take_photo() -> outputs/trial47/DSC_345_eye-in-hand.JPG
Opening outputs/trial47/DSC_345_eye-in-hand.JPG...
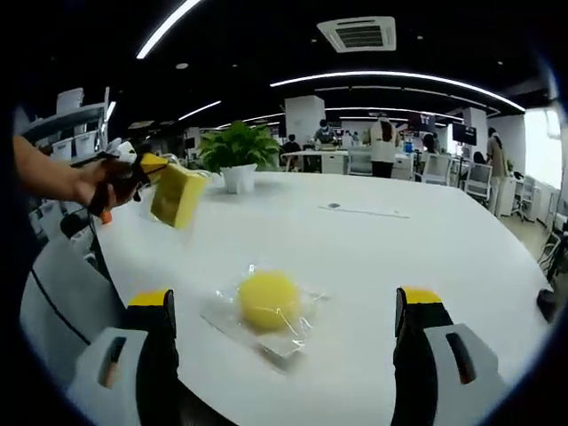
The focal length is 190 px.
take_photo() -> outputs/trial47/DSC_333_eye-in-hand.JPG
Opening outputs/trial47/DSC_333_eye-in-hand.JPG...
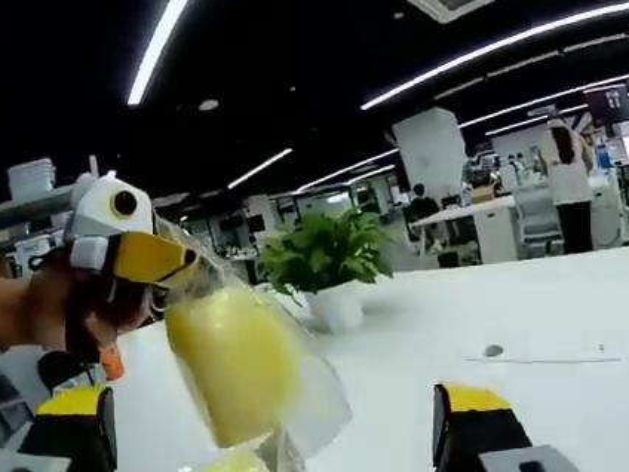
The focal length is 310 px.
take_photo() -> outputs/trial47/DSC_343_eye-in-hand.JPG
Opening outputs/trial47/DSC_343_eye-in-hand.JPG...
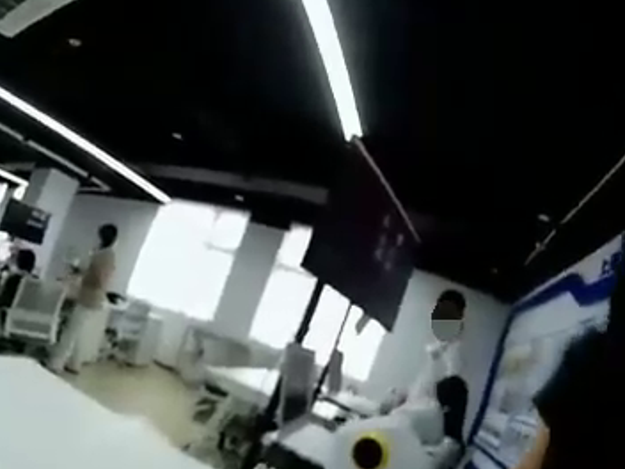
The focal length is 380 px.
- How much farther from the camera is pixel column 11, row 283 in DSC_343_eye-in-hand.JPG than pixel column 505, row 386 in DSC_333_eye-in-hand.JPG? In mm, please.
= 2046
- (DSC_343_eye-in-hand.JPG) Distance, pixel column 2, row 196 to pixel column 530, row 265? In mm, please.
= 7424
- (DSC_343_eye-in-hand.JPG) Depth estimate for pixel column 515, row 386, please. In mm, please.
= 3071
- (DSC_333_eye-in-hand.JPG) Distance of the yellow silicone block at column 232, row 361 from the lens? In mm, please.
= 115
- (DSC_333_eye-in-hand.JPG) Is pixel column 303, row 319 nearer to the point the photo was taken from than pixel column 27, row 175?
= Yes
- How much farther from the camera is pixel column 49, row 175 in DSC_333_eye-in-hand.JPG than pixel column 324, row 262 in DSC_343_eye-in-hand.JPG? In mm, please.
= 895
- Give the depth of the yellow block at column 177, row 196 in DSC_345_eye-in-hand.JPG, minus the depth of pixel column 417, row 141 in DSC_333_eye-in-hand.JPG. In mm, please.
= -5231
